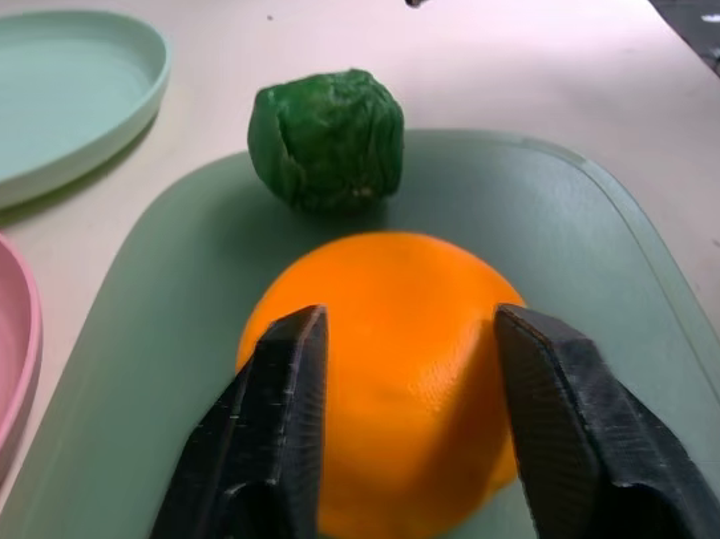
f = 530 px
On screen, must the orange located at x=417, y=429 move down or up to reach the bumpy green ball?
up
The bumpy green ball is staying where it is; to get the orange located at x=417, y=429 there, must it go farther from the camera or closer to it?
farther
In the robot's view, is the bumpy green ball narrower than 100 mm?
yes
